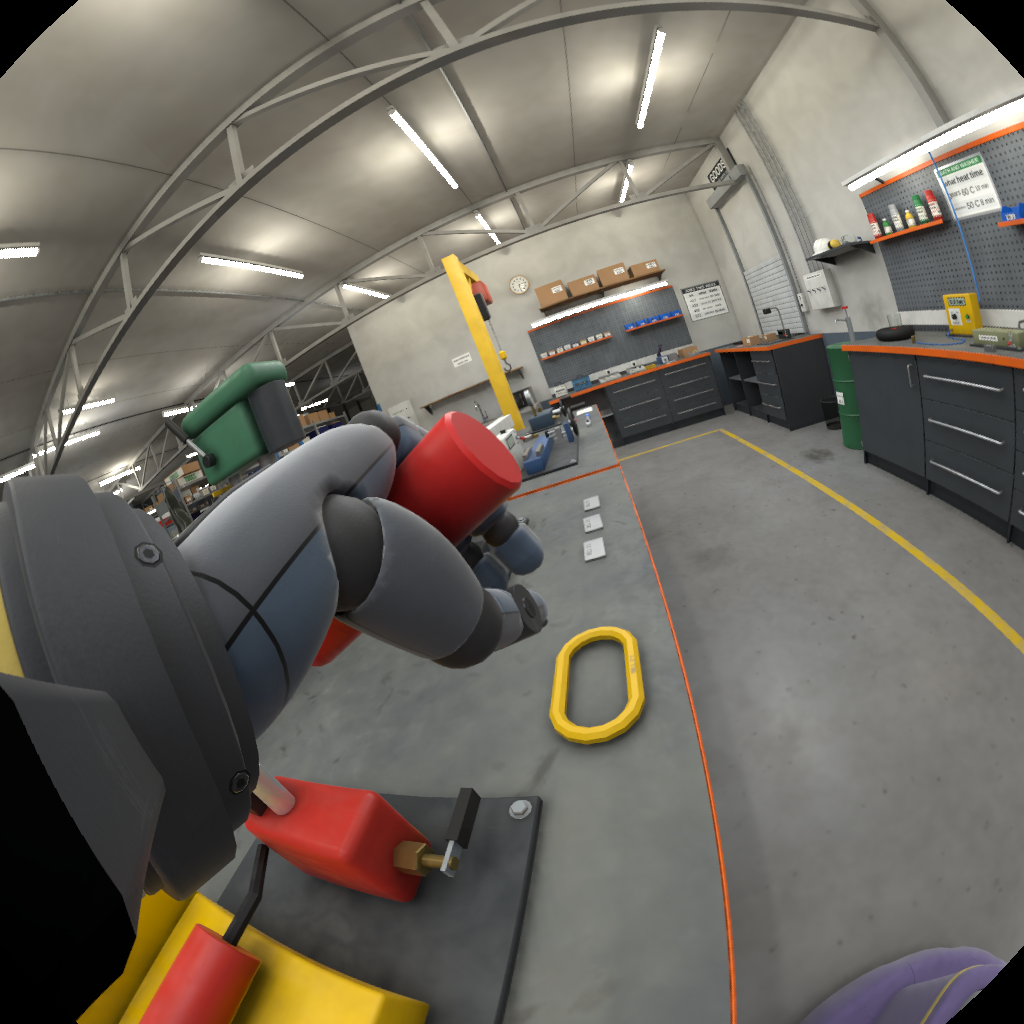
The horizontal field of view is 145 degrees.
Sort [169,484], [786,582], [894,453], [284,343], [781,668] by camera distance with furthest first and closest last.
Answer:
[284,343], [169,484], [894,453], [786,582], [781,668]

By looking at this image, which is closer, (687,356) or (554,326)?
(687,356)

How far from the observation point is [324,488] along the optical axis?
0.07 metres

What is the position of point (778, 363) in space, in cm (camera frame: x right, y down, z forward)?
(262.6, -146.4, 319.9)

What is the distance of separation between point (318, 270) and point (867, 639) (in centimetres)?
538.3

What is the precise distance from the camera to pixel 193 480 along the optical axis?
4.51 m

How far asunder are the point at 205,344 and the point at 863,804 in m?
6.37

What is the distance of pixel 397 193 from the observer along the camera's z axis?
2.76m

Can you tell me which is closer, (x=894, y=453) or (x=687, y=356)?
(x=894, y=453)

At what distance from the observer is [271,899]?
0.708 feet

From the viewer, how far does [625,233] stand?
4.80 metres

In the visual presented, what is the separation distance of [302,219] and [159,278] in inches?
62.19

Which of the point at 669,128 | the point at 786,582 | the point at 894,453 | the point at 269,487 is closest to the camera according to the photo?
the point at 269,487

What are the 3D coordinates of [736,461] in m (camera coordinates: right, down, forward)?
(2.045, -0.460, 3.277)

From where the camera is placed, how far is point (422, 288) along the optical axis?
18.282 ft

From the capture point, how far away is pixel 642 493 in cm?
346.2

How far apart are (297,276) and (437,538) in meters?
4.48

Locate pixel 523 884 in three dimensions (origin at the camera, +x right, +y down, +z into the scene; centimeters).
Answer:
(0.9, 28.7, 21.8)

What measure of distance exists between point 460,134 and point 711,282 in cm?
431.6

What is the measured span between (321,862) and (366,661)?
1.559ft

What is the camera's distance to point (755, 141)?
221.8cm

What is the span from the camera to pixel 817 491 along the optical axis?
2207 mm

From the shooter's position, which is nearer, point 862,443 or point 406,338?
point 862,443
